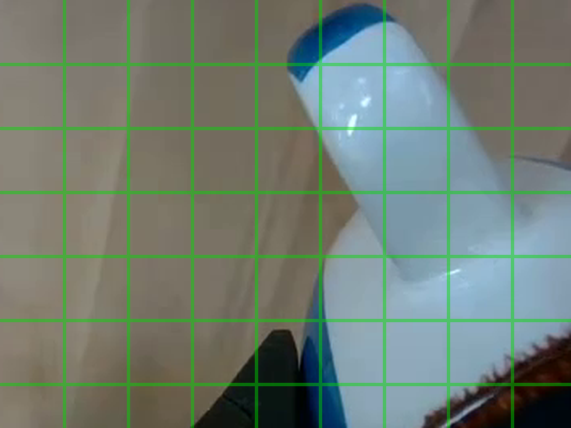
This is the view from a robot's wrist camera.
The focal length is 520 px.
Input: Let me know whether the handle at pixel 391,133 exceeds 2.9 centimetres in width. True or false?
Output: false
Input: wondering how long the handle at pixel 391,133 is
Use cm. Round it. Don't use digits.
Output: three centimetres
